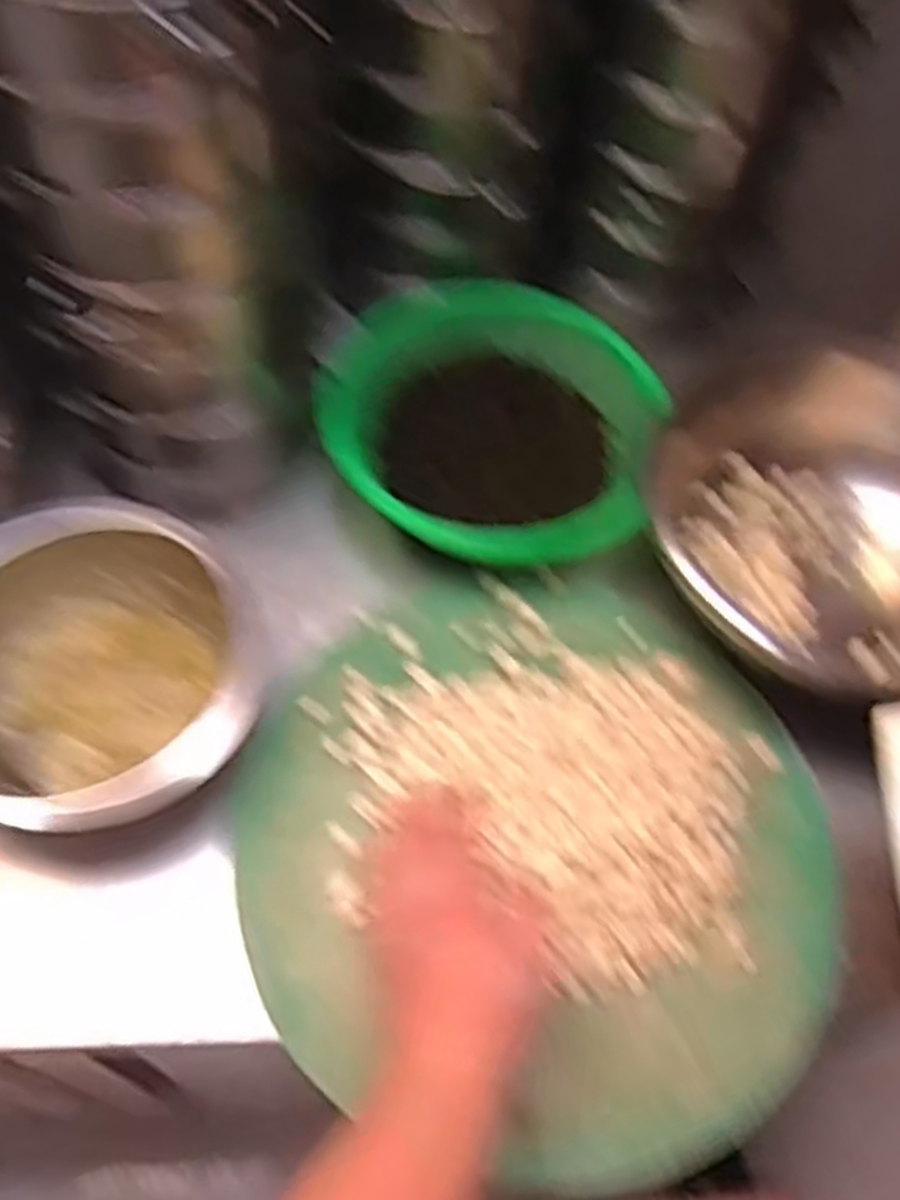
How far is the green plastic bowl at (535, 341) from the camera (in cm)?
81.7
